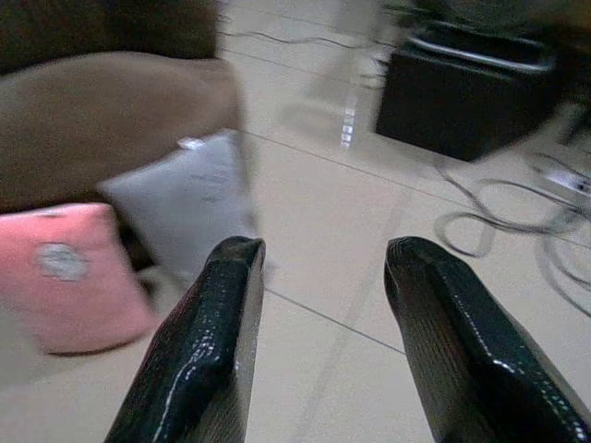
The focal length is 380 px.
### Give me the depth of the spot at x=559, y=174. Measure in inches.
46.0 in

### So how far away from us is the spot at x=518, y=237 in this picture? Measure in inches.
40.8 in

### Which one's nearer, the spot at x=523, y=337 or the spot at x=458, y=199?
the spot at x=523, y=337

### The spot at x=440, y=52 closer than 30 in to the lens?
no

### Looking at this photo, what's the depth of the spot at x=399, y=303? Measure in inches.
3.8 in

